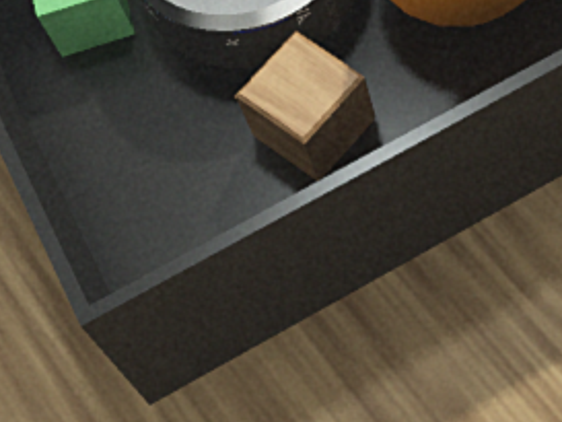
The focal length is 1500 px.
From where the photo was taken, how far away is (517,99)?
1.499ft

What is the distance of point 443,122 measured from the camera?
0.451m

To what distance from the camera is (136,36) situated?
0.573 m

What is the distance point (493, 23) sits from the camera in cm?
54.6

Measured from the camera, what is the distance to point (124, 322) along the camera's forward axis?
0.456 meters

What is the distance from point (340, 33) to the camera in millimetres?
556

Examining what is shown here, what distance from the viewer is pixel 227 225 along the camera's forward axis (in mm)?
532
